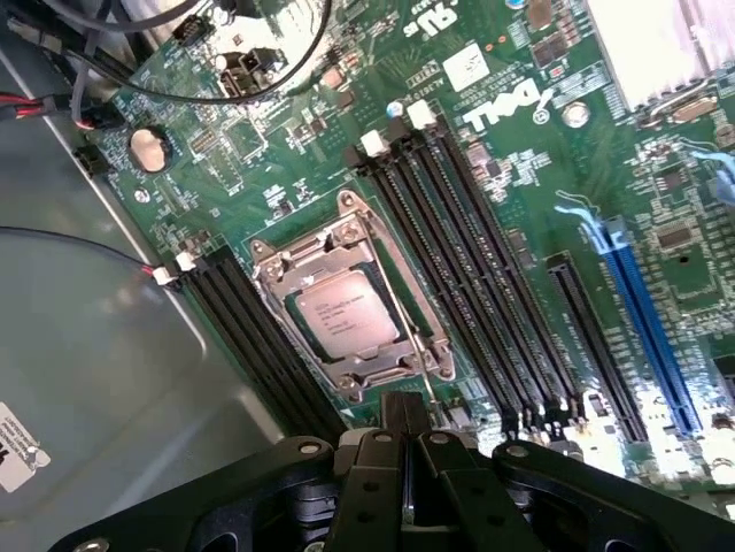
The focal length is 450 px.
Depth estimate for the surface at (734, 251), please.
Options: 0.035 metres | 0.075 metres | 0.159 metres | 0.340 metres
0.159 metres
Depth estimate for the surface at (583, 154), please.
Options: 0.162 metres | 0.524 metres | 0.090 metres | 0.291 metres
0.162 metres
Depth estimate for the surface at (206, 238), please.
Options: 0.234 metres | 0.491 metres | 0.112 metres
0.234 metres
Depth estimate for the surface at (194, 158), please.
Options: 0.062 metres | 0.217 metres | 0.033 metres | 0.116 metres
0.217 metres
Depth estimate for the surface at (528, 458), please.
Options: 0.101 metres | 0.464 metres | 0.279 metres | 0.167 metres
0.101 metres
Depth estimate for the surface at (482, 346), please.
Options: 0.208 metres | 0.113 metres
0.208 metres
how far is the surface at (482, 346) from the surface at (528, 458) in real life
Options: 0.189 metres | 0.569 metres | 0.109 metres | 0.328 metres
0.109 metres
